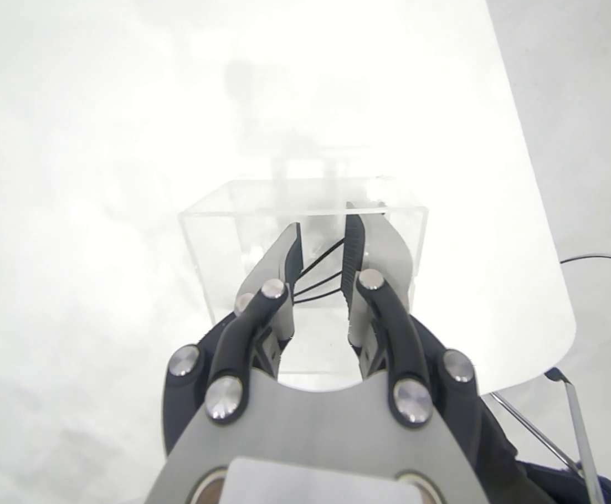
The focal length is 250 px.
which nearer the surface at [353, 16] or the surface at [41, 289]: the surface at [353, 16]
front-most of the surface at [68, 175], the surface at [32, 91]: the surface at [32, 91]
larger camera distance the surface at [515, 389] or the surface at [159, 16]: the surface at [515, 389]
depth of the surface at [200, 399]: 7.0 centimetres
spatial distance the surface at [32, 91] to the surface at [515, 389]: 180.5 centimetres
